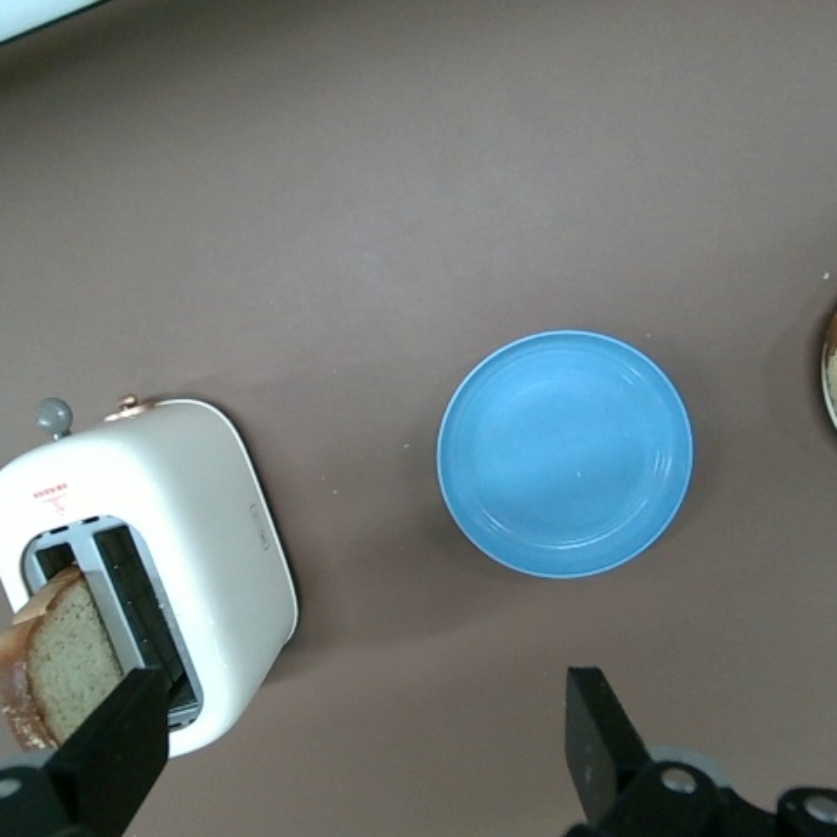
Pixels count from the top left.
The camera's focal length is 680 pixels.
Before I do anything, I need to know how wide the blue plate at (564, 440) is. Tell me briefly.
Answer: Probably around 198 mm.
Give me the range from the camera to the blue plate at (564, 440). Tell me briefly.
Answer: About 546 mm from the camera.
what's the real distance the toaster at (149, 497) to the blue plate at (564, 440)
Tell me briefly.
Answer: Straight line: 315 mm.
